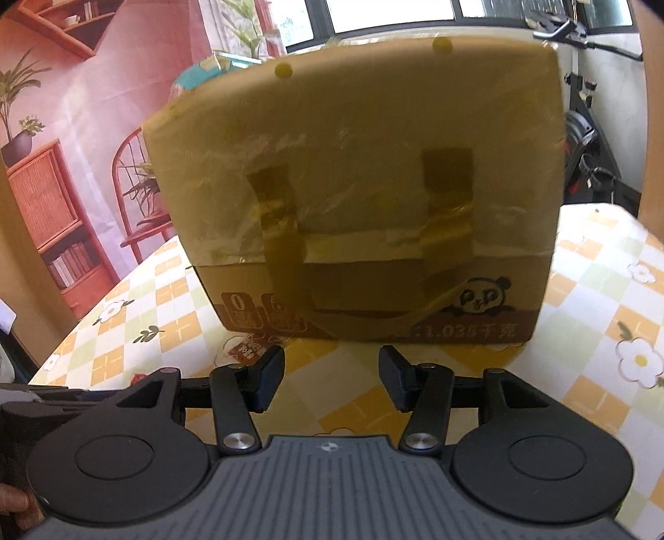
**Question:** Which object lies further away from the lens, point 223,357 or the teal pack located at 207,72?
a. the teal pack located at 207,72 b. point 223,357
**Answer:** b

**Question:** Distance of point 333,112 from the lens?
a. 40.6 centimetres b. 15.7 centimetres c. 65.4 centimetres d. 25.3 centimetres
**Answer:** b

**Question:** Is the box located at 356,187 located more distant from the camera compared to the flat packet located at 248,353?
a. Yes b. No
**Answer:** b

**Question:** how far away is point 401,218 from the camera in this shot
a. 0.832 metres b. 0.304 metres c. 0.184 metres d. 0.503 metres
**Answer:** c

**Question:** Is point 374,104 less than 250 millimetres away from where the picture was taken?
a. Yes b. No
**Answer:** a

